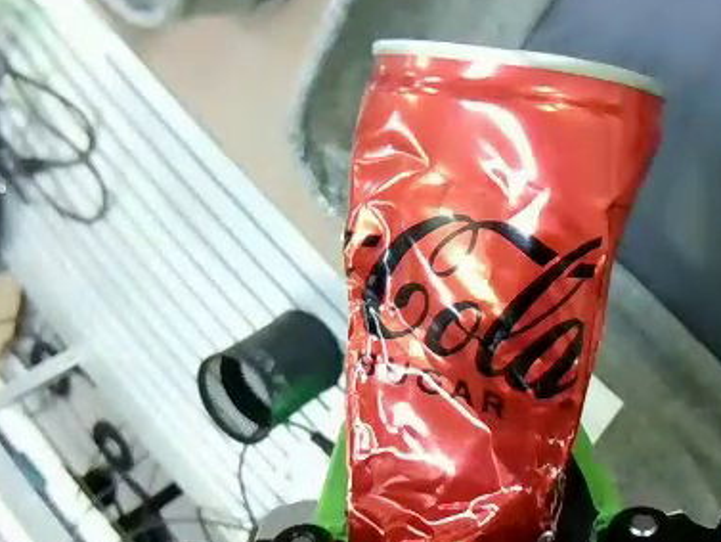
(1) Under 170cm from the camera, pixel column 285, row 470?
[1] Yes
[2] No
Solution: [1] Yes
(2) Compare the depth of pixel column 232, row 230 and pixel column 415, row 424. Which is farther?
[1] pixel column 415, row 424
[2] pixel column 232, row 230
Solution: [2] pixel column 232, row 230
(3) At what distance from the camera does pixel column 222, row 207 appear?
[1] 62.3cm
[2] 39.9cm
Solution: [1] 62.3cm
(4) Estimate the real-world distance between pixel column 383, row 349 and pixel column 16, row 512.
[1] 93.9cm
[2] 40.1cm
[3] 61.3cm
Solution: [1] 93.9cm
